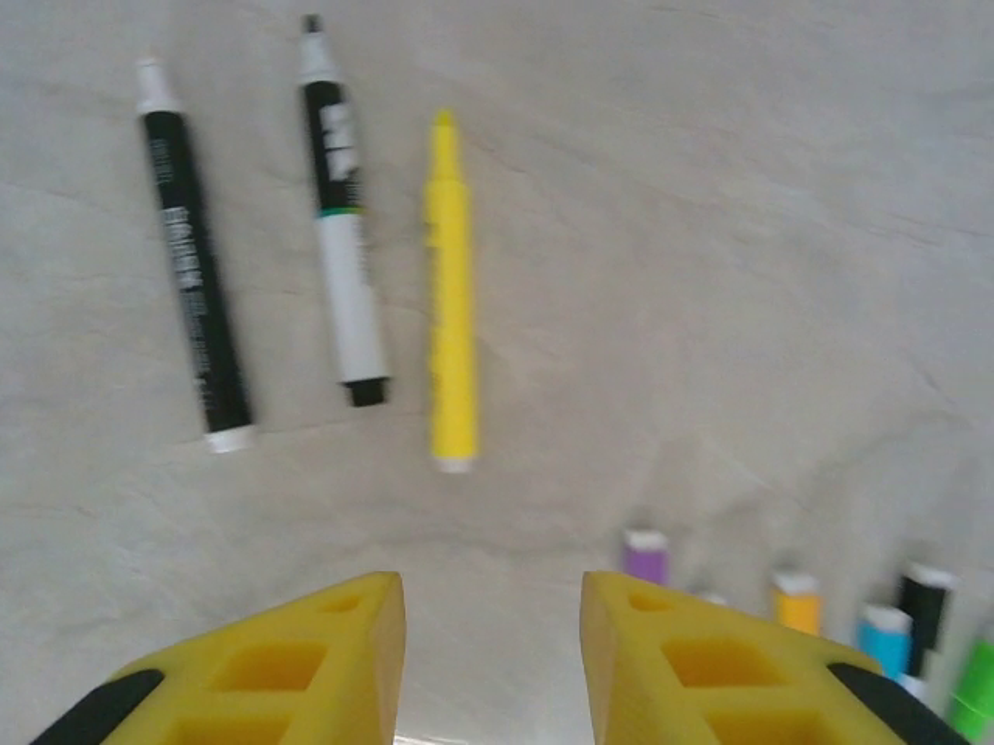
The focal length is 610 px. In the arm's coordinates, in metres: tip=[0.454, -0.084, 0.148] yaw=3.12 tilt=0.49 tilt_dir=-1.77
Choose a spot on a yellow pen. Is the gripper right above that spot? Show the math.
Yellow pen: at (446, 194)
Spot straight below the gripper: (458, 483)
Offset right in the image ≈ -0.003 m
Offset up in the image ≈ 0.098 m
Image right, in the arm's axes = (cos(yaw), sin(yaw)) = (cos(3.12), sin(3.12)) = (-1.000, 0.022)
Image up, in the arm's axes = (-sin(yaw), cos(yaw)) = (-0.022, -1.000)
Move = offset right · image right + offset up · image up = -0.003 · (-1.000, 0.022) + 0.098 · (-0.022, -1.000) = (0.001, -0.098) m
Target = tip + move = (0.454, -0.084) + (0.001, -0.098) = (0.455, -0.182) m
Length of the move = √(0.001² + (-0.098)²) = 0.098 m
Lined up (within 0.02 m)? 0.098 ≥ 0.02, so no
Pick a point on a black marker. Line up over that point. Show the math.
Black marker: at (171, 151)
Spot straight below the gripper: (458, 483)
Offset right in the image ≈ -0.093 m
Offset up in the image ≈ 0.112 m
Image right, in the arm's axes = (cos(yaw), sin(yaw)) = (cos(3.12), sin(3.12)) = (-1.000, 0.022)
Image up, in the arm's axes = (-sin(yaw), cos(yaw)) = (-0.022, -1.000)
Move = offset right · image right + offset up · image up = -0.093 · (-1.000, 0.022) + 0.112 · (-0.022, -1.000) = (0.091, -0.114) m
Target = tip + move = (0.454, -0.084) + (0.091, -0.114) = (0.545, -0.198) m
Length of the move = √(0.091² + (-0.114)²) = 0.146 m
Lined up before the move (within 0.02 m)? 0.146 ≥ 0.02, so no
